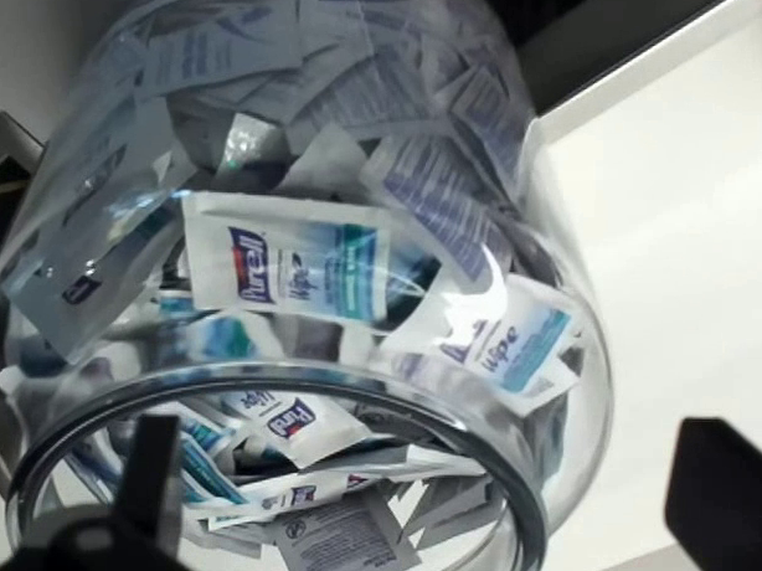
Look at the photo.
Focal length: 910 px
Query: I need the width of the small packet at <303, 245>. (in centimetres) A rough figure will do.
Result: 3 cm
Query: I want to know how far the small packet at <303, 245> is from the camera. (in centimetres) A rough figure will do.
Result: 26 cm
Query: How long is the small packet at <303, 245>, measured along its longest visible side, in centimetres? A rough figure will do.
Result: 6 cm
